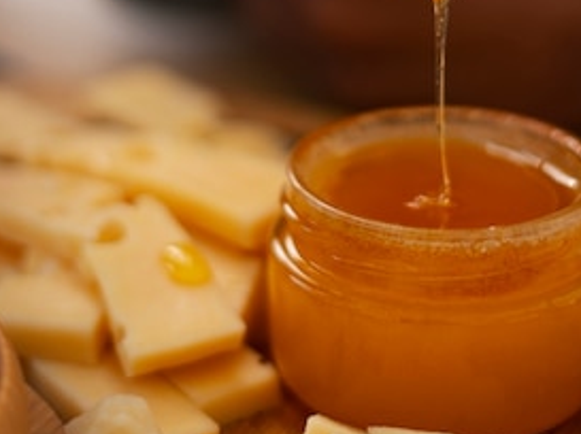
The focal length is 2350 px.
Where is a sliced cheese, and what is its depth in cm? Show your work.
Pixel: (184, 177)
Endpoints: (58, 139), (277, 207)
Size in pixels = √((277 − 58)² + (207 − 139)²) = 229 px
Actual size ≈ 4.8 cm
Distance from the camera = focal length × actual size / size in pixels = 2350 × 4.8 / 229 = 49.3 cm
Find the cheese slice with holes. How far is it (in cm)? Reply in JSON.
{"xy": [15, 201], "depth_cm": 48.8}
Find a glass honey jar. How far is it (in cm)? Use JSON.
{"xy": [445, 273], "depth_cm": 42.0}
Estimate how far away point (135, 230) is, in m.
0.467
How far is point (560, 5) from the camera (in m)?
0.595
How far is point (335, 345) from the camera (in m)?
0.431
